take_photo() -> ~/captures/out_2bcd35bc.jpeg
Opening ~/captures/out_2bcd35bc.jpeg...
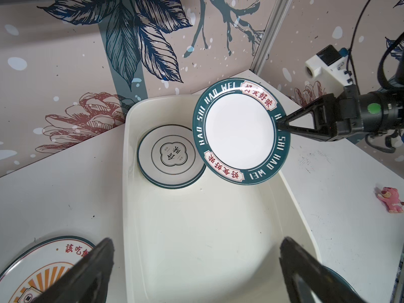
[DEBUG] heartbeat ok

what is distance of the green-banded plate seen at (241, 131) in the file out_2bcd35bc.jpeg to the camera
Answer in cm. The green-banded plate seen at (241, 131) in the file out_2bcd35bc.jpeg sits about 31.4 cm away.
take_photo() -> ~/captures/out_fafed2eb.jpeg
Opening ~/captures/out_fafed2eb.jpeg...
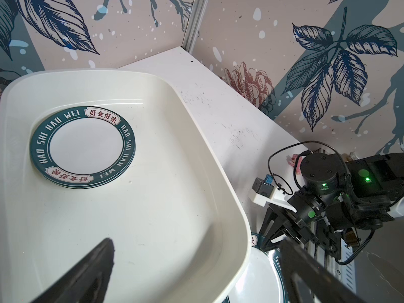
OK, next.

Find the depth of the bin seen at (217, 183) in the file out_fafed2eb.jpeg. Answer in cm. 36.4 cm or so.
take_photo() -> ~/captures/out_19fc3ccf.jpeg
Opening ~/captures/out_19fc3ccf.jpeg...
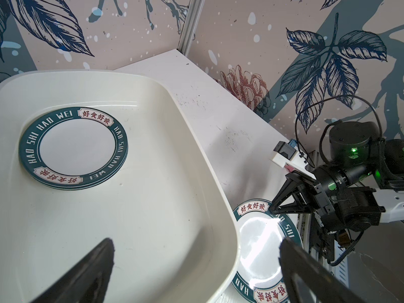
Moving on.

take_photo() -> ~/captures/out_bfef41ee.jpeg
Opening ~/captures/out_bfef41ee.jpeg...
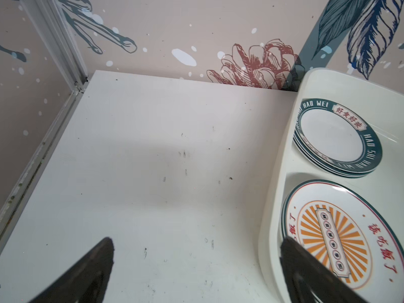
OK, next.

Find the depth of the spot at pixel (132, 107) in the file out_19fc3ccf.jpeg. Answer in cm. The depth is 46.4 cm.
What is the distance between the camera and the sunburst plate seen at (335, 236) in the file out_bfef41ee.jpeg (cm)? It's roughly 28.1 cm from the lens.
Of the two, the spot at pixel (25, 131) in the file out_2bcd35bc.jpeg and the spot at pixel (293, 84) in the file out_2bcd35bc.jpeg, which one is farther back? I think the spot at pixel (293, 84) in the file out_2bcd35bc.jpeg.
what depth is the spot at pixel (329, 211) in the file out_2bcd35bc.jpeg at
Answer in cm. Looks like 45.8 cm.
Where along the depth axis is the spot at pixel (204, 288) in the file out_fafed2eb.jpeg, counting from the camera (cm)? 28.1 cm.
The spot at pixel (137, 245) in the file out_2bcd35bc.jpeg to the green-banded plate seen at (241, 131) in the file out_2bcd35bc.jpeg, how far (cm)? The distance is about 27.8 cm.
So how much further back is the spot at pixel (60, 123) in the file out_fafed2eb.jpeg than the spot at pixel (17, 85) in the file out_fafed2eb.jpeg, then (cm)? The spot at pixel (60, 123) in the file out_fafed2eb.jpeg is farther by 5.9 cm.
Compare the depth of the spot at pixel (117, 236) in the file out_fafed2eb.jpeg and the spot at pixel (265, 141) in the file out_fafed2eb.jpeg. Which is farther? The farther one is the spot at pixel (265, 141) in the file out_fafed2eb.jpeg.
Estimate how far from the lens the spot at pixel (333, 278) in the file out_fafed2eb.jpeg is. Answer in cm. The spot at pixel (333, 278) in the file out_fafed2eb.jpeg sits about 7.0 cm away.
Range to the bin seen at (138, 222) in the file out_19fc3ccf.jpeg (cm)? The camera is 33.1 cm from the bin seen at (138, 222) in the file out_19fc3ccf.jpeg.
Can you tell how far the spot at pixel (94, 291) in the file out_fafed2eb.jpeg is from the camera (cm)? Somewhere near 7.9 cm.
